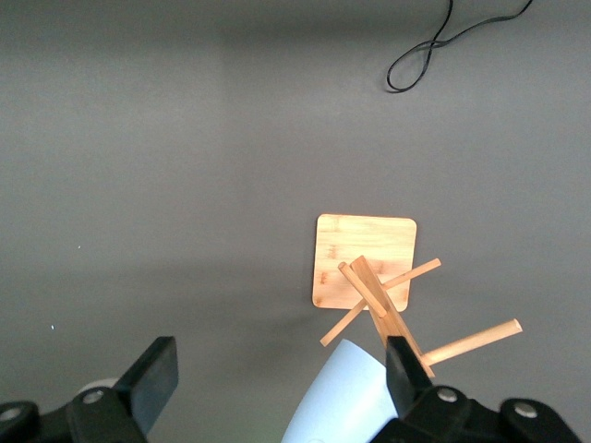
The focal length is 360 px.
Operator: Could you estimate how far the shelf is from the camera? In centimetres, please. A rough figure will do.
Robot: No shelf visible.
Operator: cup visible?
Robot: Yes.
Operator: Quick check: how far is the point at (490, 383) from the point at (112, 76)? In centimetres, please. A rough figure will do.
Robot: ~82 centimeters.
